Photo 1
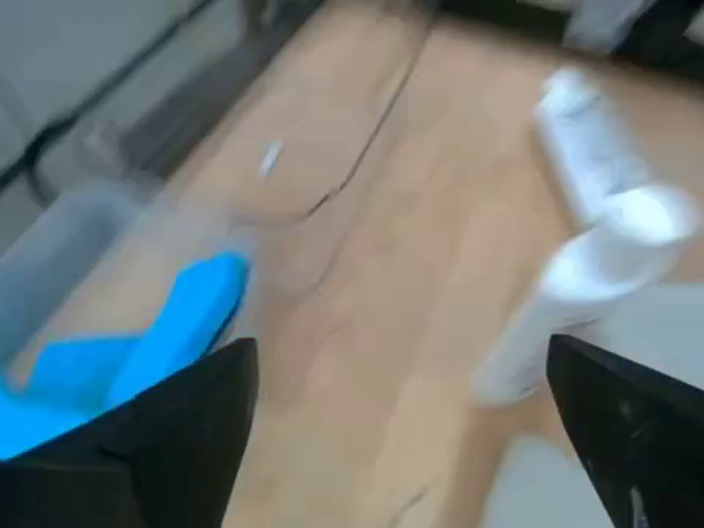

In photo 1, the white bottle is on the right.
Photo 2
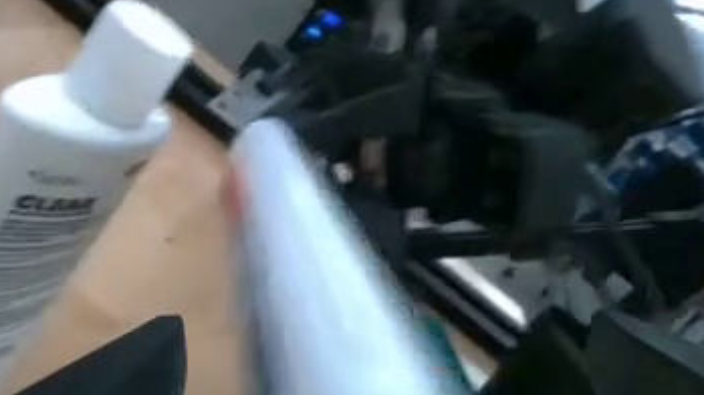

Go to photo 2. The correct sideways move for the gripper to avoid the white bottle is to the right.
